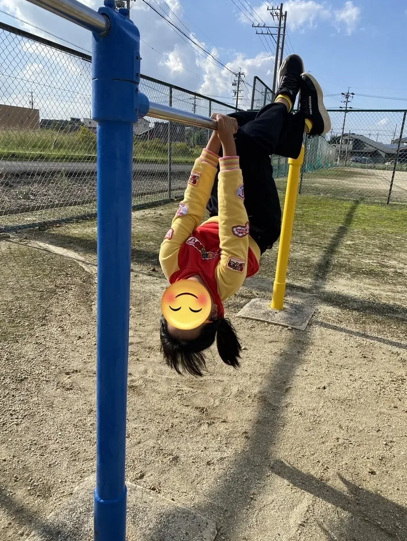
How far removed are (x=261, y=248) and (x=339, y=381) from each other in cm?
86

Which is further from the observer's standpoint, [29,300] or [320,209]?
[320,209]

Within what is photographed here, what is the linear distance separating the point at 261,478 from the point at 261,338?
3.86 feet

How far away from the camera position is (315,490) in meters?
1.62

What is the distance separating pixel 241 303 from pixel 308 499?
6.03ft

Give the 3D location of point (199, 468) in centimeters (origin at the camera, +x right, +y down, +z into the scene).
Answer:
(-2, 79, 168)

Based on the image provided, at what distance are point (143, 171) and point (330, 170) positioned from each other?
14441mm

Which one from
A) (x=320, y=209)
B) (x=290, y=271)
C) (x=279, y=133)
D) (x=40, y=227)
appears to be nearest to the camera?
(x=279, y=133)

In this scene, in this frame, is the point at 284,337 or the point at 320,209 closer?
the point at 284,337

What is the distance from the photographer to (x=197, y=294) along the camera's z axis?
154cm

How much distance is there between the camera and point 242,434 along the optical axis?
189 cm

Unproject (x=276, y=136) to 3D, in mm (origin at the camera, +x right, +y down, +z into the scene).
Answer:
(351, -644, 2012)

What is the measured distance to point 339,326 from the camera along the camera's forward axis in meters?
2.99

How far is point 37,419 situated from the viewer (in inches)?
73.8

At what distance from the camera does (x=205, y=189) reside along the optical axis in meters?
1.91

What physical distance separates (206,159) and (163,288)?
1789 millimetres

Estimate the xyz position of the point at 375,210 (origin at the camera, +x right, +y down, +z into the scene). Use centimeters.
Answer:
(363, -127, 888)

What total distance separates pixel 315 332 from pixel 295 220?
443cm

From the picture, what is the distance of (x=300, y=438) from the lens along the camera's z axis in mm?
1883

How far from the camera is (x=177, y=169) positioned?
8.61 meters

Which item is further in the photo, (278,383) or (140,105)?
(278,383)

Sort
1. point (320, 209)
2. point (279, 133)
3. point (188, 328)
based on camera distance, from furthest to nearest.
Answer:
point (320, 209) > point (279, 133) > point (188, 328)

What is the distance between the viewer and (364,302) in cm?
344
